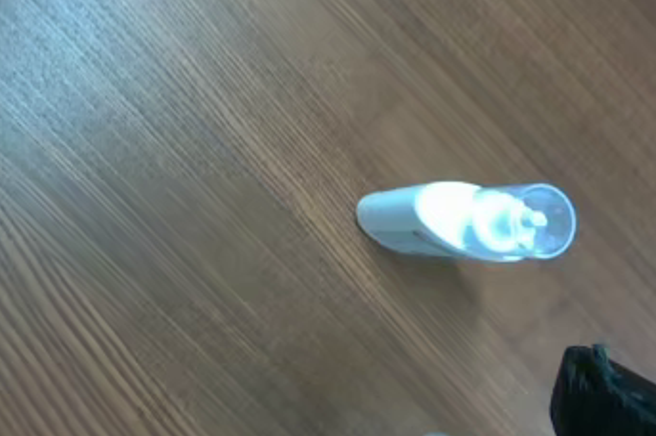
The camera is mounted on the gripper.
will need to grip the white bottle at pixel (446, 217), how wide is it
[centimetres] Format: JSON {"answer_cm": 3.3}
